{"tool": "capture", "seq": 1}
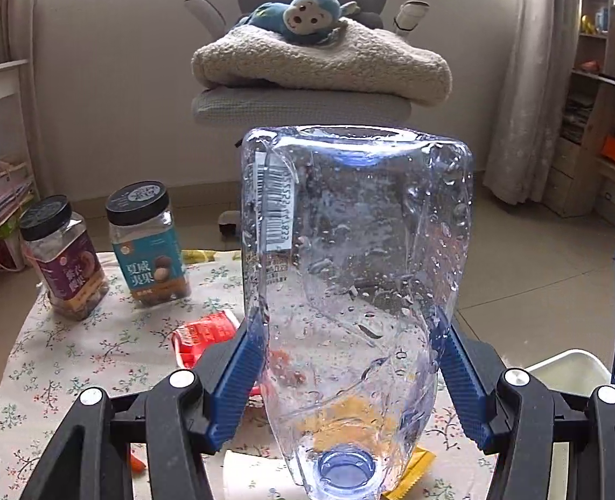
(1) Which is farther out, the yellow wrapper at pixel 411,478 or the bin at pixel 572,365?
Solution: bin
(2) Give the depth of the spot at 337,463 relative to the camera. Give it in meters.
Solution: 0.122
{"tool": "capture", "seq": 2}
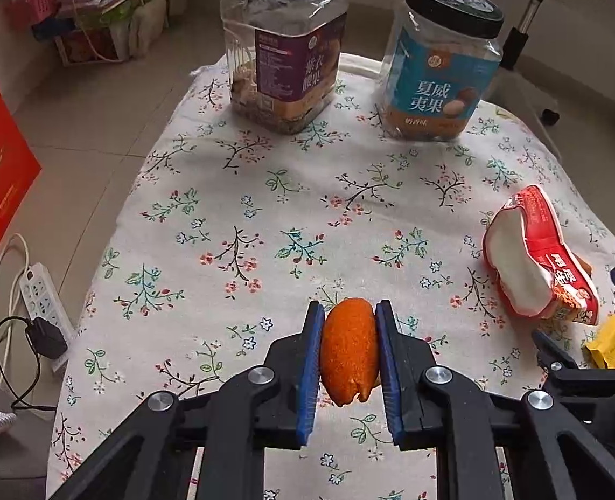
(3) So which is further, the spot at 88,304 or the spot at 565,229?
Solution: spot at 565,229
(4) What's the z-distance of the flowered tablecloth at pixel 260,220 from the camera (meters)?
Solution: 0.275
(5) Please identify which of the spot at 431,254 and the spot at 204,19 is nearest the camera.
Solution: spot at 431,254
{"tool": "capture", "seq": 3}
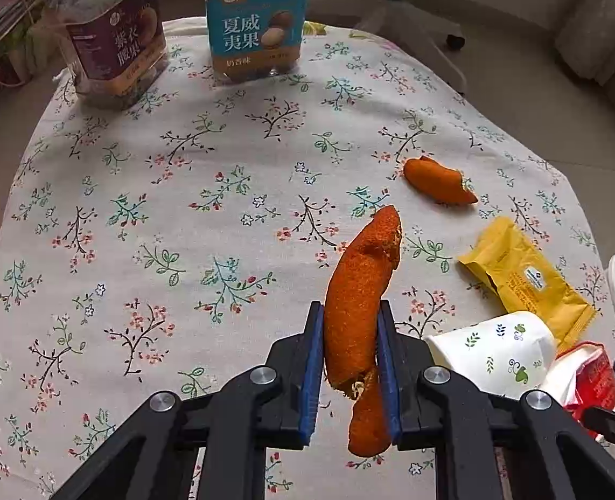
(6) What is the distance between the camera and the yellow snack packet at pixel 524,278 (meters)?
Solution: 0.232
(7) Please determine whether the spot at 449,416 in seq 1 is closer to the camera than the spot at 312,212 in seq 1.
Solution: no
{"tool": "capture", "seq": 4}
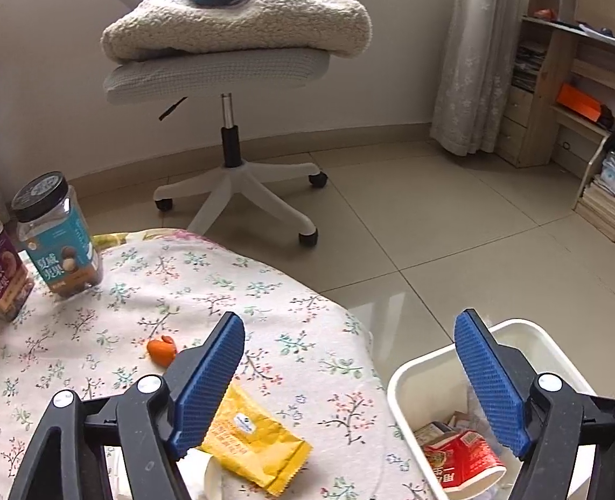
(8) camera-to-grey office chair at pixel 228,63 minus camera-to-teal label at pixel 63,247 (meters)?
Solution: 0.165
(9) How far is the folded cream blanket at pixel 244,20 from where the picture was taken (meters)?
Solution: 0.475
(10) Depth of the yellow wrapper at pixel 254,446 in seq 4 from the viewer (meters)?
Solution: 0.259
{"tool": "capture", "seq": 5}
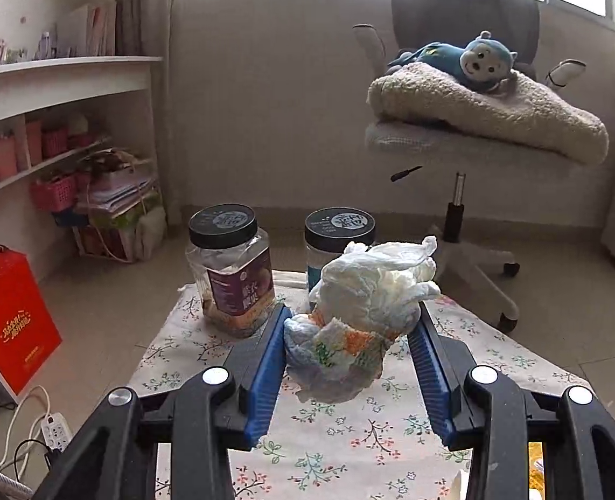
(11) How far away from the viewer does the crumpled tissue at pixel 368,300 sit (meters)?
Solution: 0.098
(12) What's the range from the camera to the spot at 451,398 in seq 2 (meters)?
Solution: 0.063
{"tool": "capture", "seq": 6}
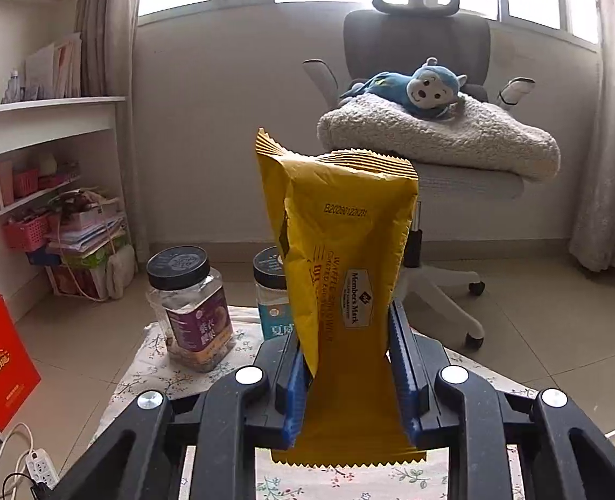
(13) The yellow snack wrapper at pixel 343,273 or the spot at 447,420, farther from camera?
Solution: yellow snack wrapper at pixel 343,273
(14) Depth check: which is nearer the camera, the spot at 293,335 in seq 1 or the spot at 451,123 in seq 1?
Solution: spot at 293,335 in seq 1
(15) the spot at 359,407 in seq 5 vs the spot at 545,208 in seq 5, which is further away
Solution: spot at 545,208 in seq 5
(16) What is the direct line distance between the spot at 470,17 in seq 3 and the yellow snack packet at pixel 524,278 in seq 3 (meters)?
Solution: 1.284
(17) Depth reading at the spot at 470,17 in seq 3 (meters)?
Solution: 0.966
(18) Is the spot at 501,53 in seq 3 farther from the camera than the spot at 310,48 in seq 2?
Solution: yes
